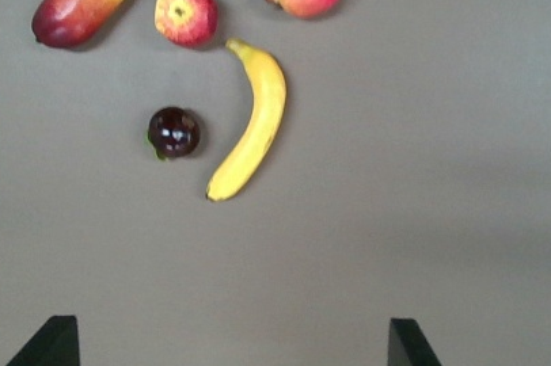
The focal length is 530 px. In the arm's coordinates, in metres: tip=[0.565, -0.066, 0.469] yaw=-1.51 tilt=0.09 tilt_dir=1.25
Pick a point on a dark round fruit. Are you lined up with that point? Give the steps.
Dark round fruit: at (173, 128)
Spot straight below the gripper: (292, 176)
Offset right in the image ~ -0.131 m
Offset up in the image ~ 0.062 m
Image right, in the arm's axes = (cos(yaw), sin(yaw)) = (cos(-1.51), sin(-1.51)) = (0.061, -0.998)
Image up, in the arm's axes = (-sin(yaw), cos(yaw)) = (0.998, 0.061)
Move = offset right * image right + offset up * image up = -0.131 * (0.061, -0.998) + 0.062 * (0.998, 0.061) = (0.054, 0.135) m
New position = tip + move = (0.565, -0.066) + (0.054, 0.135) = (0.619, 0.069) m
Length of the move = sqrt(0.054**2 + 0.135**2) = 0.145 m
Lined up (within 0.02 m)? 0.145 >= 0.02, so no
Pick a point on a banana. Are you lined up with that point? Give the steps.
Banana: at (244, 157)
Spot straight below the gripper: (292, 176)
Offset right in the image ~ -0.053 m
Offset up in the image ~ 0.026 m
Image right, in the arm's axes = (cos(yaw), sin(yaw)) = (cos(-1.51), sin(-1.51)) = (0.061, -0.998)
Image up, in the arm's axes = (-sin(yaw), cos(yaw)) = (0.998, 0.061)
Move = offset right * image right + offset up * image up = -0.053 * (0.061, -0.998) + 0.026 * (0.998, 0.061) = (0.023, 0.054) m
New position = tip + move = (0.565, -0.066) + (0.023, 0.054) = (0.588, -0.012) m
Length of the move = sqrt(0.023**2 + 0.054**2) = 0.059 m
Lined up (within 0.02 m)? 0.059 >= 0.02, so no
